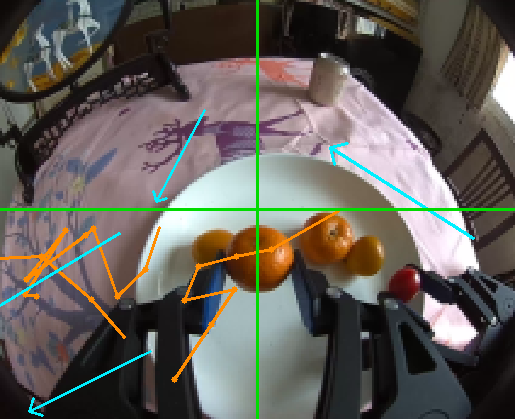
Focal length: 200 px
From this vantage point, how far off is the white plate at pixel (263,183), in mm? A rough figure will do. 191
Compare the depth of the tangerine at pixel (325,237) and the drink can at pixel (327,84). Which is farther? drink can
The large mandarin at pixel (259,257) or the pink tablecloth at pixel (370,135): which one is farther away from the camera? pink tablecloth
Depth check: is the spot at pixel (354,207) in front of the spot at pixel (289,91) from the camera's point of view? yes
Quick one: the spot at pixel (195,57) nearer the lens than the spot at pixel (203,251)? no
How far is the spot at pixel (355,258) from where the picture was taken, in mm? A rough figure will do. 148
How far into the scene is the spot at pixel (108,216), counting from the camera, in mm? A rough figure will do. 177
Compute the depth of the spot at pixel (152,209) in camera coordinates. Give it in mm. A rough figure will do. 183
